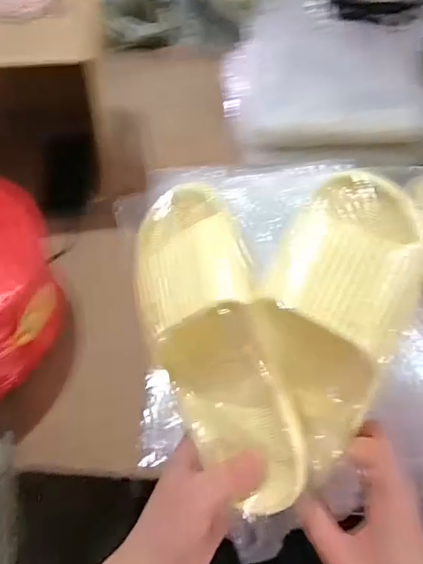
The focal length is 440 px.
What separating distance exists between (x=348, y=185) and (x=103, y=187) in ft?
1.399

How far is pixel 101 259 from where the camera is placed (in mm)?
622

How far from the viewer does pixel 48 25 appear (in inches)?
24.74

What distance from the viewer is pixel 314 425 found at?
364 millimetres

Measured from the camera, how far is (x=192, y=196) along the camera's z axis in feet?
1.291

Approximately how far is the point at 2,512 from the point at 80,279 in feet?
0.868

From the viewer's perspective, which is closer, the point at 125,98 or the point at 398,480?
the point at 398,480

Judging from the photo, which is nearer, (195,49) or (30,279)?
(30,279)

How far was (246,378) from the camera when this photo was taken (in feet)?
1.191

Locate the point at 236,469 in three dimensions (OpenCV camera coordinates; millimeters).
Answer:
(19, 139, 366)

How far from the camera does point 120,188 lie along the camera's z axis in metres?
0.677

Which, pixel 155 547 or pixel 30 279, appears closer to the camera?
pixel 155 547

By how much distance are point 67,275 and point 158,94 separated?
921 millimetres

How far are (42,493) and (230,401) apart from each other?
0.877ft

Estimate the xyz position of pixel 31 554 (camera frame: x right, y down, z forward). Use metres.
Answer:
(-0.183, 0.270, 0.500)

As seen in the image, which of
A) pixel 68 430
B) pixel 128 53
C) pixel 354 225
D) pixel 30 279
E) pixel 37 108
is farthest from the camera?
pixel 128 53

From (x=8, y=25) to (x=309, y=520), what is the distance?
2.373 feet

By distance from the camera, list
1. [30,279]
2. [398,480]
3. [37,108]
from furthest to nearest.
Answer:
[37,108] > [30,279] > [398,480]

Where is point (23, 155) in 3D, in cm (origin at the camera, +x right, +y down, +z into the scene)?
(-32.4, -22.2, 73.4)

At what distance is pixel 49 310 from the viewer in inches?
20.82

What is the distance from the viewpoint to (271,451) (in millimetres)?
365

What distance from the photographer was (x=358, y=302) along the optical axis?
0.322 metres

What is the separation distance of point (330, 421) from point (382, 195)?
180 millimetres
